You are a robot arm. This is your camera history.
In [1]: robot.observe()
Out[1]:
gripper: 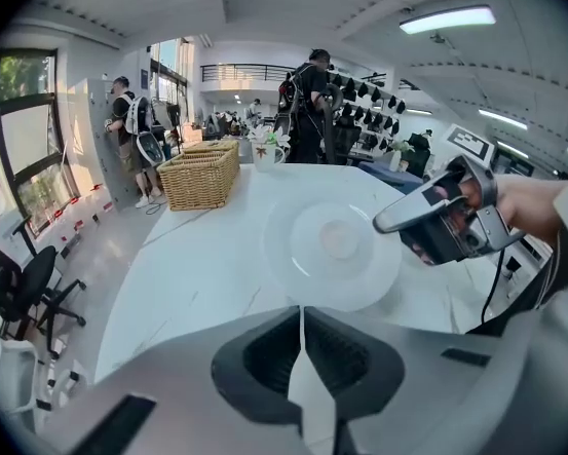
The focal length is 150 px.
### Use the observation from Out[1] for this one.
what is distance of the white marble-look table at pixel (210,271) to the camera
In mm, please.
182 mm

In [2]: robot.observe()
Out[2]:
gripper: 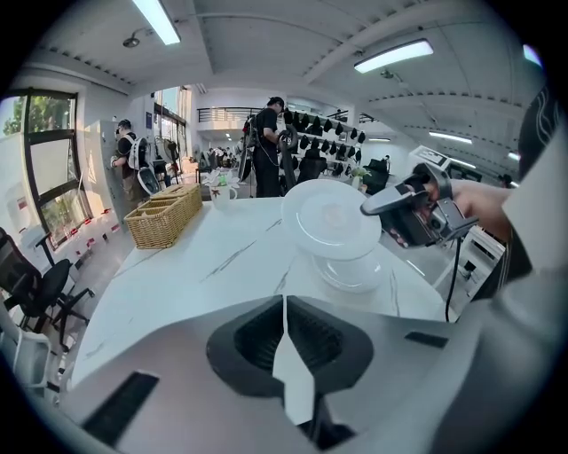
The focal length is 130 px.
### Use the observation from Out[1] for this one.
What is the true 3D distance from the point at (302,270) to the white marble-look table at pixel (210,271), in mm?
117 mm

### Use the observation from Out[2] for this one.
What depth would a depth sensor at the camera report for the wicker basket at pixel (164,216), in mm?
254 mm

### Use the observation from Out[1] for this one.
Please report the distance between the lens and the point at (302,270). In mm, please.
146 mm

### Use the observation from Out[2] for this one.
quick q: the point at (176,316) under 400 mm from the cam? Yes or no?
Yes

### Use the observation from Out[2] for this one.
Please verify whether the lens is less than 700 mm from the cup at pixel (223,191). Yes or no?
Yes

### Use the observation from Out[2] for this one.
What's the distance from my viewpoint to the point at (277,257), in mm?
291 mm

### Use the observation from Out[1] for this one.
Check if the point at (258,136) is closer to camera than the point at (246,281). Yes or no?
No

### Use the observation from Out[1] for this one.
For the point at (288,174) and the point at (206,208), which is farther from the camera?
The point at (288,174)

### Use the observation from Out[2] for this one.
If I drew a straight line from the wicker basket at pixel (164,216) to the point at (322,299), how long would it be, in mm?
380 mm

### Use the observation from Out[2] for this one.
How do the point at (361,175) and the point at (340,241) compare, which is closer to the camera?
The point at (340,241)

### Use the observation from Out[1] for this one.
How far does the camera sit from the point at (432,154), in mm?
3260 mm

